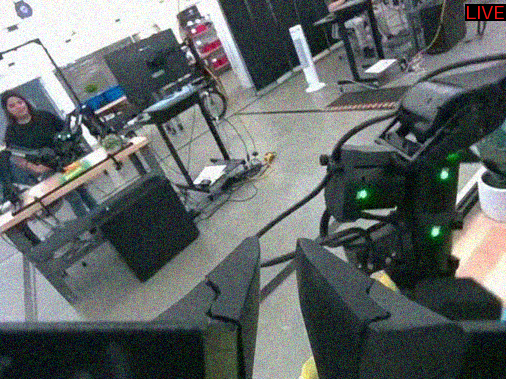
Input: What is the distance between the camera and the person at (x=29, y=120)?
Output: 2.9 meters
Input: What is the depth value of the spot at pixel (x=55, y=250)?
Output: 2.6 meters
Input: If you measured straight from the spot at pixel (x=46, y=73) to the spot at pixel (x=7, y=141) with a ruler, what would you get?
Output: 1.6 meters
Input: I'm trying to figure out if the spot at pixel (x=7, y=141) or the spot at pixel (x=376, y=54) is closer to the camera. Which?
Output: The spot at pixel (x=7, y=141)
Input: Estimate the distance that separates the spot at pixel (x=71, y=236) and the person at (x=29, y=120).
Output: 1.1 meters
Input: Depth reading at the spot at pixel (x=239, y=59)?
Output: 5.4 meters
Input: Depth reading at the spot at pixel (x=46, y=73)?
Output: 4.0 meters
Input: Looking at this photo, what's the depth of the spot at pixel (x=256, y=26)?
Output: 5.3 meters
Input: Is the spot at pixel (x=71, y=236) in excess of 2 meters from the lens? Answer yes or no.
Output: Yes
